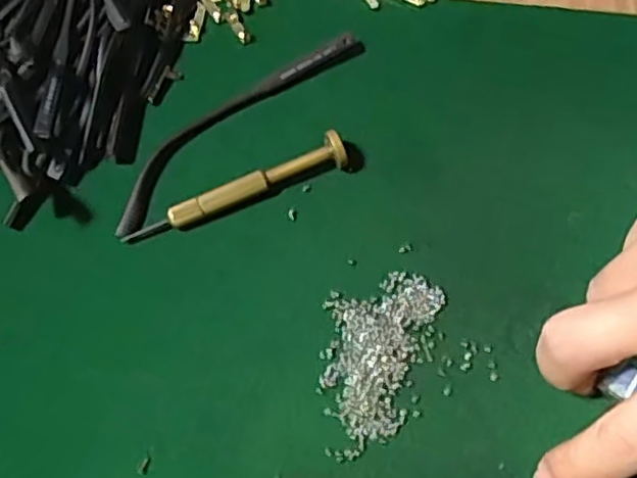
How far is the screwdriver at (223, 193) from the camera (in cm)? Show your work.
Opposite edges: (122, 242), (340, 136)
True span across the line of sight ~ 9.6 cm
Apparent span = sqrt((340 - 122)**2 + (242 - 136)**2) = 242 px
Focal length ~ 680 px
Depth = focal length * true span / apparent span = 680 * 9.6 / 242 = 27.0 cm
